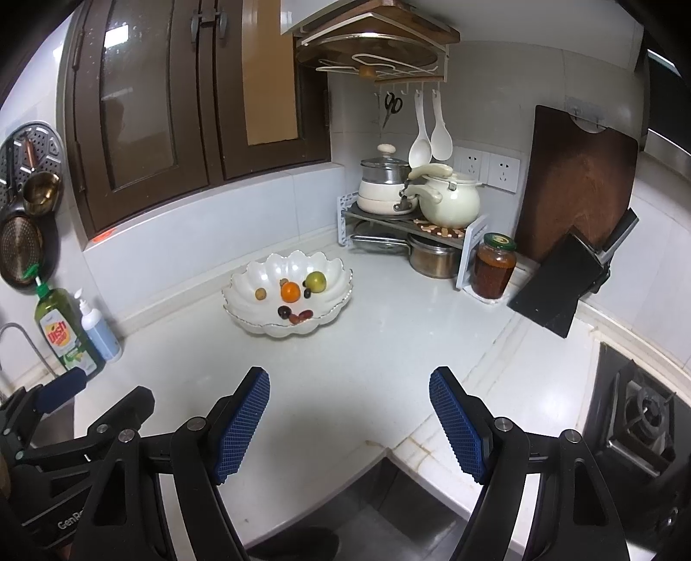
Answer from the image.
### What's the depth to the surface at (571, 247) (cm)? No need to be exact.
39

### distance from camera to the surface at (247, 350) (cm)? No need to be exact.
48

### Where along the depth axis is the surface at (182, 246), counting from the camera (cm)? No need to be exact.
55

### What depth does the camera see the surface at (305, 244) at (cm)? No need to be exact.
79

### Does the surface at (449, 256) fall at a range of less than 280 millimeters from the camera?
No.

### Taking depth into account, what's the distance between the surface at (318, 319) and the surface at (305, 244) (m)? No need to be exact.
0.39

